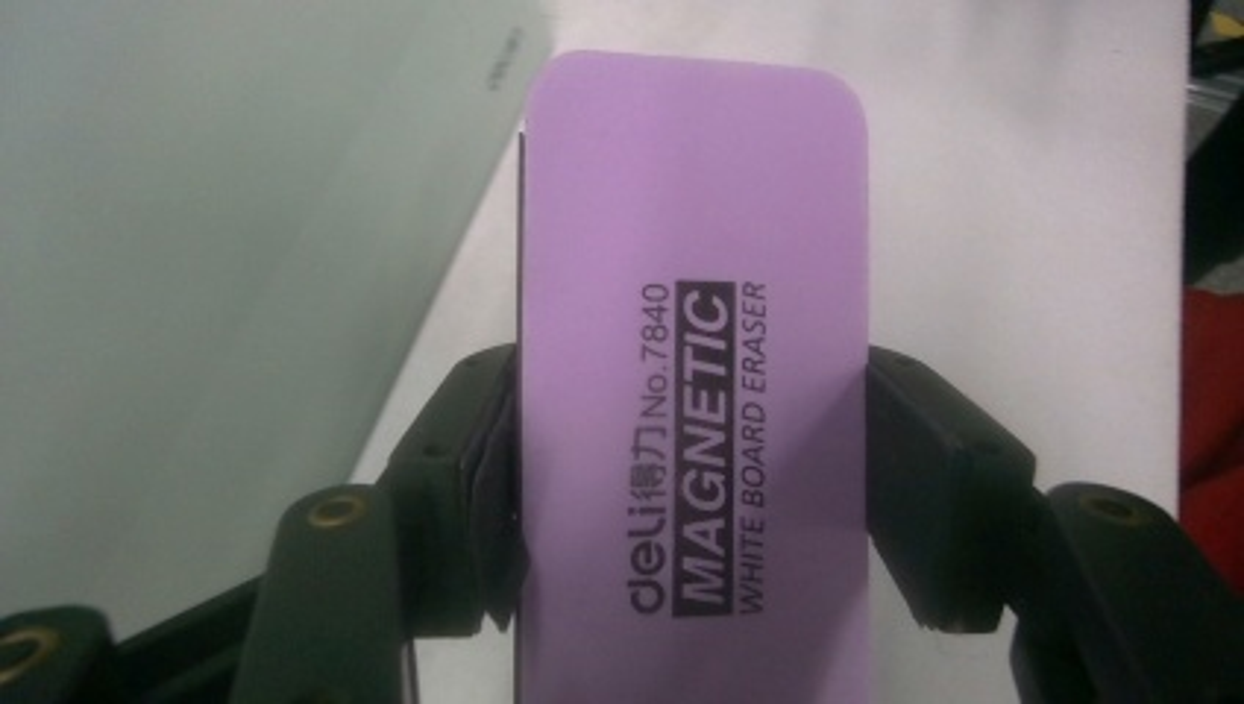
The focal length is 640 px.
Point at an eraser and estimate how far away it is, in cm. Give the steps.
Pixel: (693, 327)
Endpoints: (520, 378), (861, 378)
Apparent size = 861 − 520 = 341 px
Physical size ≈ 4.3 cm
Distance = focal length × physical size ÷ apparent size = 640 × 4.3 ÷ 341 = 8.1 cm
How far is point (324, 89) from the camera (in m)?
0.125
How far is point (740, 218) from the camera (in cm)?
8.0
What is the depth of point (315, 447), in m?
0.136
